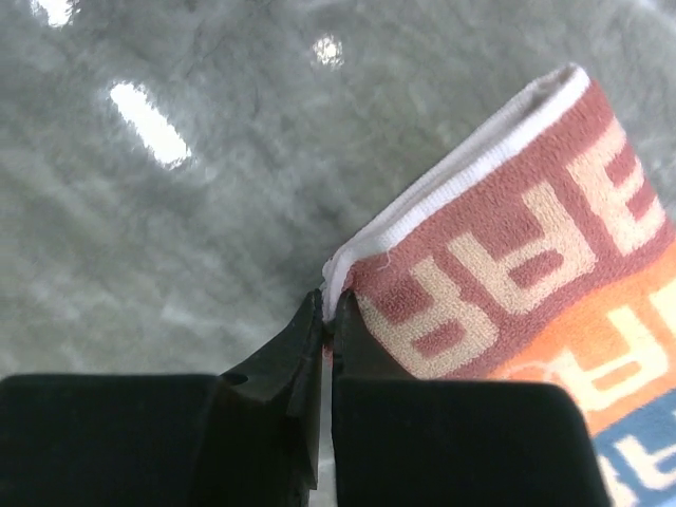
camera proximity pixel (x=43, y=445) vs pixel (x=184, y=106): pixel (x=43, y=445)
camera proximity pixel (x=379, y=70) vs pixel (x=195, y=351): pixel (x=379, y=70)
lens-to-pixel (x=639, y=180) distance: 5 inches
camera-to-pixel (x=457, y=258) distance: 5 inches
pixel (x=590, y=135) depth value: 5 inches
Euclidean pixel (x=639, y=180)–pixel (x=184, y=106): 6 inches
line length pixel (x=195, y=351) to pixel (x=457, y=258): 4 inches
